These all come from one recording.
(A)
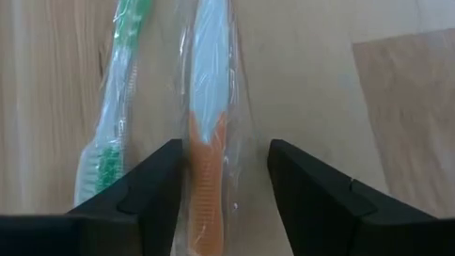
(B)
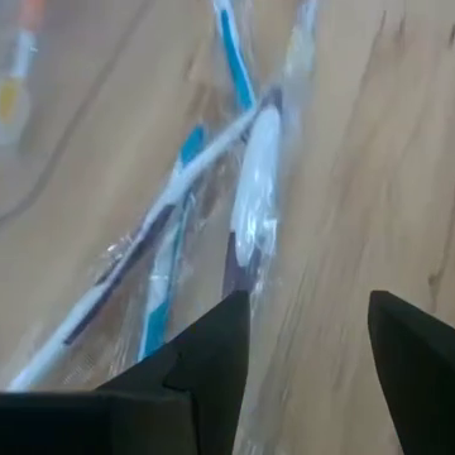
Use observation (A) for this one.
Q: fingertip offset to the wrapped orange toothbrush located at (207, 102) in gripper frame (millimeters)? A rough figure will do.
Left: 9 mm, up: 17 mm, forward: 2 mm

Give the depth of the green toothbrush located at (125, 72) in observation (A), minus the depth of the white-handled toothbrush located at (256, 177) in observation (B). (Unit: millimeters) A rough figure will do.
-65 mm

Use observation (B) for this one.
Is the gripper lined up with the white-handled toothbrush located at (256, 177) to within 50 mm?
Yep

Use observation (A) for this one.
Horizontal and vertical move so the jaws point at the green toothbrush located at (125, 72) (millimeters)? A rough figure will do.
Left: 39 mm, up: 24 mm

